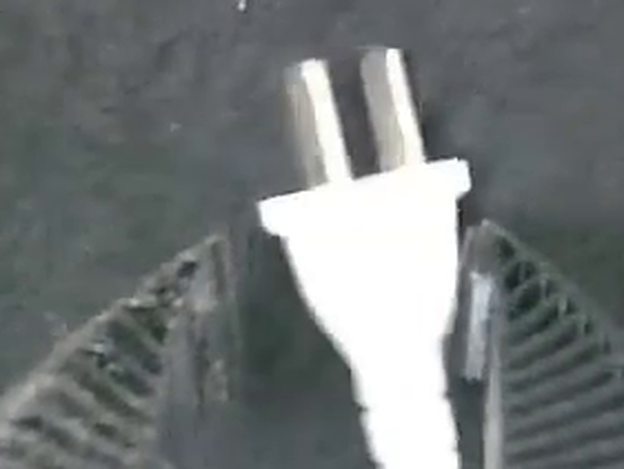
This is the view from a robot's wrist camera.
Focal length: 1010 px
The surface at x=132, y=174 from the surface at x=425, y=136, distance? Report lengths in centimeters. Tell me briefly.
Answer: distance from the surface at x=132, y=174 to the surface at x=425, y=136 is roughly 3.8cm
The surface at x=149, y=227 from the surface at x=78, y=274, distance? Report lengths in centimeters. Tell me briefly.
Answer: distance from the surface at x=149, y=227 to the surface at x=78, y=274 is roughly 1.1cm
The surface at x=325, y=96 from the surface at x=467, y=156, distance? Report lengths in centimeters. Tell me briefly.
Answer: distance from the surface at x=325, y=96 to the surface at x=467, y=156 is roughly 2.0cm
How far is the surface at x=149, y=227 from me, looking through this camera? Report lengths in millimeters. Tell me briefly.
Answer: From the viewpoint of this photo, the surface at x=149, y=227 is 130mm away.
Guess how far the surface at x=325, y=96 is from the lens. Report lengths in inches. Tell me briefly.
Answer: The surface at x=325, y=96 has a depth from the camera of 4.9in.
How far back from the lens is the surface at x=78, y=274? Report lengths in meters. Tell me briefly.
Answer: Seen from the camera, the surface at x=78, y=274 lies at a depth of 0.131m.
